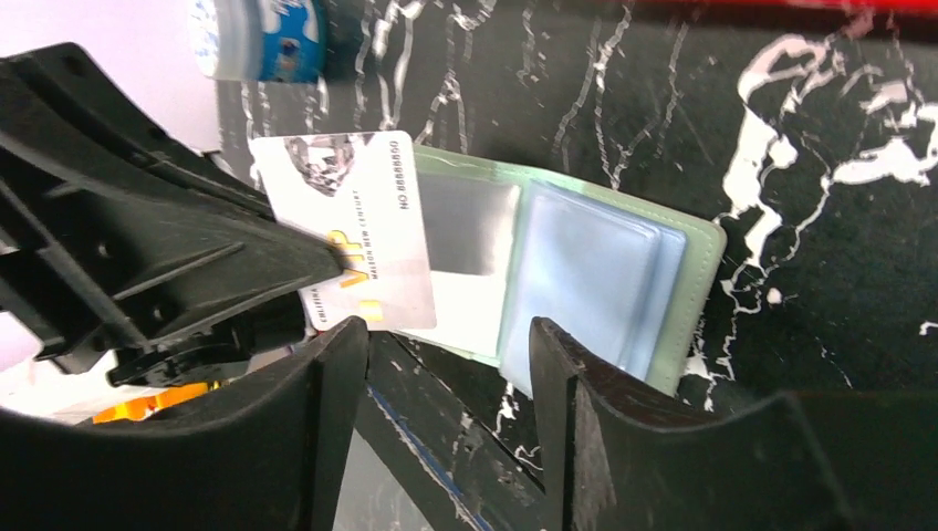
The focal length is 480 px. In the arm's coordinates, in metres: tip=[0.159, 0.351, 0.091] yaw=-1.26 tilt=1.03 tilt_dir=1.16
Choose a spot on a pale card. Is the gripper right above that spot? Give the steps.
Pale card: pixel (336, 177)
Going straight down, the gripper lands at: (580, 285)
Error right in the picture ≈ -0.043 m
Error up in the picture ≈ 0.043 m
Picture right, in the arm's axes = (cos(yaw), sin(yaw)) = (cos(-1.26), sin(-1.26)) = (0.306, -0.952)
Picture up, in the arm's axes = (-sin(yaw), cos(yaw)) = (0.952, 0.306)
Move = error right × picture right + error up × picture up = -0.043 × (0.306, -0.952) + 0.043 × (0.952, 0.306) = (0.028, 0.054) m
Goal = tip + move = (0.159, 0.351) + (0.028, 0.054) = (0.187, 0.405) m
Length of the move = √(0.028² + 0.054²) = 0.061 m
Lined up (within 0.02 m)? 0.061 ≥ 0.02, so no
